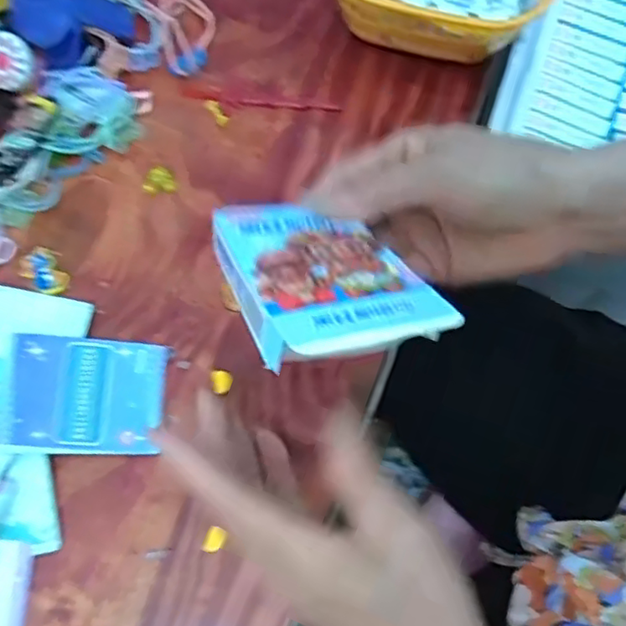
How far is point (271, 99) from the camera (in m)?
0.396
